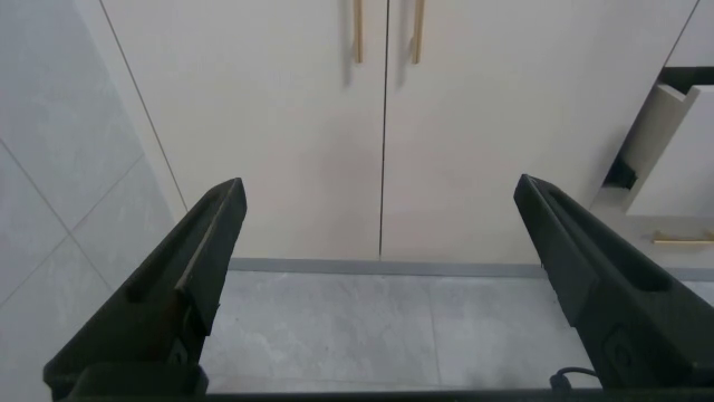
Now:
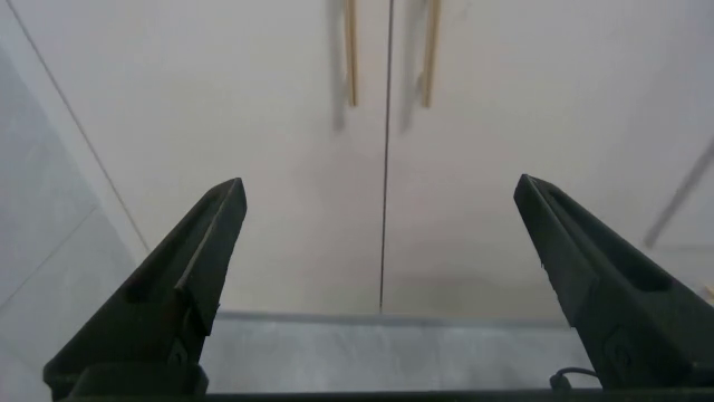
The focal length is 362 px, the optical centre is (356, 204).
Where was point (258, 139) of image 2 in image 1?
[283, 90]
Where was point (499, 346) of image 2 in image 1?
[482, 293]
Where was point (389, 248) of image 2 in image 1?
[387, 191]
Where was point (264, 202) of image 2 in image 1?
[285, 147]
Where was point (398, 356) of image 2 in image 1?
[394, 301]
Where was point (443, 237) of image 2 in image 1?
[431, 180]
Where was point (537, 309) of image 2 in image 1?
[513, 254]
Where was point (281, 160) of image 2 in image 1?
[301, 109]
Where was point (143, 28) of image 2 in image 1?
out of view
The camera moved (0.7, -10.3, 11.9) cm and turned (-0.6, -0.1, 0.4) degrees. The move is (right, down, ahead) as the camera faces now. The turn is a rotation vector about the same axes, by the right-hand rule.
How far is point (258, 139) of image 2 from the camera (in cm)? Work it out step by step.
Match in image 1: (283, 90)
Lens distortion: small
Corrected for the turn = (283, 90) rotated by (0.6, 0.1, -0.4) degrees = (283, 86)
Parallax in y = 86 - 139 = -53 px
Pixels from centre = 86 - 204 = -118 px
Depth = (focal length * move down - pixels from centre * move ahead) / parallax = (362 * (-10.3) - (-118) * 11.9) / (-53) = (-3728.6 - (-1404.2)) / (-53) = -2324.4 / (-53) = 43.9 cm
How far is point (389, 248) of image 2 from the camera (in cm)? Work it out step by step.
Match in image 1: (387, 191)
Lens distortion: small
Corrected for the turn = (387, 191) rotated by (0.6, 0.1, -0.4) degrees = (388, 187)
Parallax in y = 187 - 248 = -61 px
Pixels from centre = 187 - 204 = -17 px
Depth = (focal length * move down - pixels from centre * move ahead) / parallax = (362 * (-10.3) - (-17) * 11.9) / (-61) = (-3728.6 - (-202.3)) / (-61) = -3526.3 / (-61) = 57.8 cm
